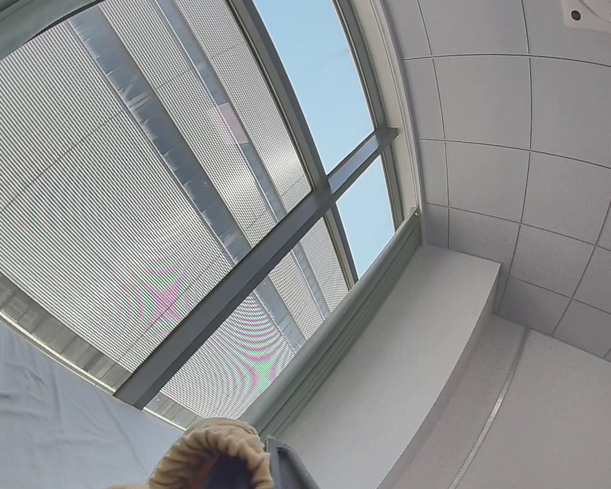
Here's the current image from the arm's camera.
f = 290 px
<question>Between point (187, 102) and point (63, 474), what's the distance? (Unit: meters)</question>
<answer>1.399 m</answer>
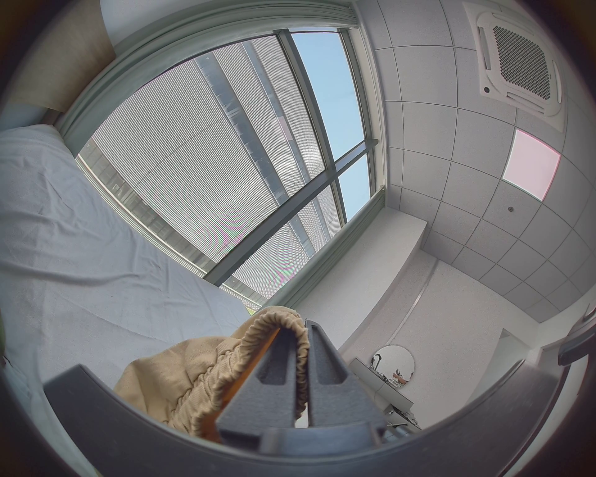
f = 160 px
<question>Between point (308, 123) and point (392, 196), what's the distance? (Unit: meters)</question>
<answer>1.807 m</answer>
